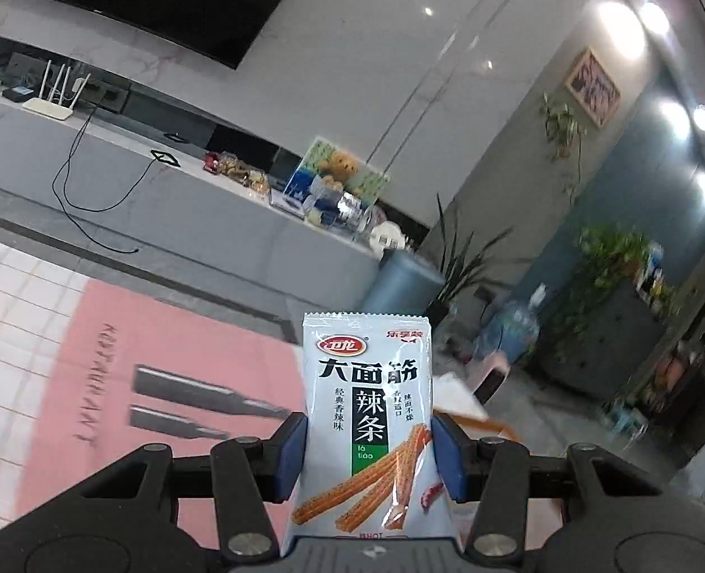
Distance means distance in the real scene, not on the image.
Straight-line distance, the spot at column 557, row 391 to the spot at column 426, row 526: 305 centimeters.
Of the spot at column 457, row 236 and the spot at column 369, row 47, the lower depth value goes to the spot at column 369, row 47.
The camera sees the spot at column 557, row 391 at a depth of 270 centimeters.
